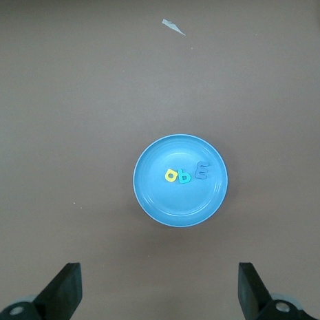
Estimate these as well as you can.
What is the remaining forward travel for the fingers to reach the blue plate at (152, 206)? No need to be exact. 16 in or so.
Test item: indicate whether the blue plate at (152, 206) is located left or right of the gripper. Left, I think.
